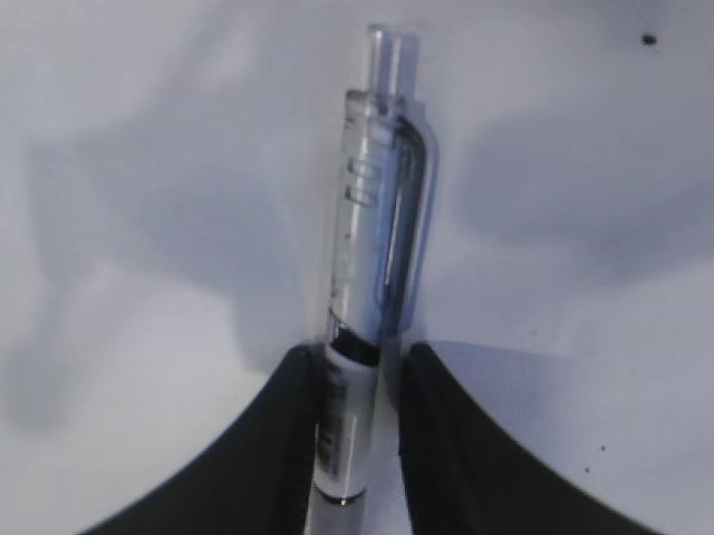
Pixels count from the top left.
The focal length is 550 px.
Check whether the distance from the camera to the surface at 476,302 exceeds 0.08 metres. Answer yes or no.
yes
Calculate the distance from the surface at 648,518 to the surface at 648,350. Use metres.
0.045 metres
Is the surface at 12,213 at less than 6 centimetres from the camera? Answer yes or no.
no
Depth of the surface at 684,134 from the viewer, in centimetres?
10.4 centimetres
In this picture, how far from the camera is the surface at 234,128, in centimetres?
10.5 centimetres
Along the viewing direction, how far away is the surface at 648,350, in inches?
4.6 inches
